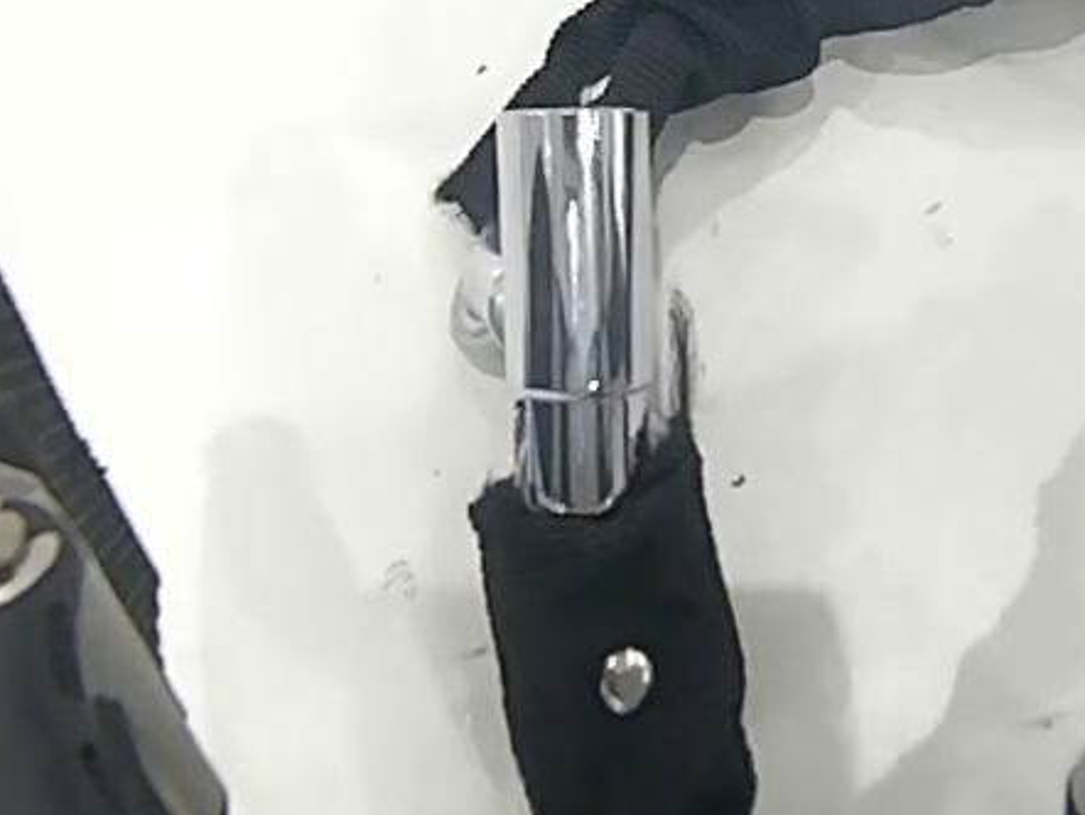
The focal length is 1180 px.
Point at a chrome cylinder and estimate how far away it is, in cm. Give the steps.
Pixel: (587, 352)
Opposite edges: (562, 109), (607, 507)
Span in pixels = √((607 - 562)² + (507 - 109)²) = 401 px
Physical span ≈ 4.5 cm
Depth = focal length · physical span / span in pixels = 1180 · 4.5 / 401 = 13.2 cm
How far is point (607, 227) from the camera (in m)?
0.14
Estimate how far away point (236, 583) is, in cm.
17.0
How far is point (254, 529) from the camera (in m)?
0.17
